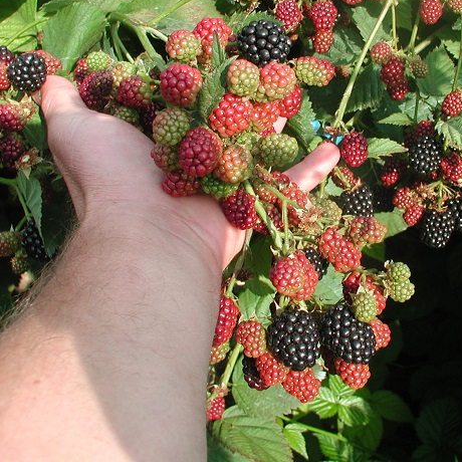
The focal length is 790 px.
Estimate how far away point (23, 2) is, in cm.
43.7
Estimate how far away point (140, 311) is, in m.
0.292
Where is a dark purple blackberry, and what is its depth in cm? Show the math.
Pixel: (347, 335)
Endpoints: (325, 312), (370, 360)
Span in pixels = √((370 - 325)² + (360 - 312)²) = 66 px
Real span ≈ 2.7 cm
Distance = focal length × real span / span in pixels = 790 × 2.7 / 66 = 32.3 cm
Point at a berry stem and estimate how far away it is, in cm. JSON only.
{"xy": [378, 22], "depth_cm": 37.9}
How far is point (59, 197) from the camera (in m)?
0.406
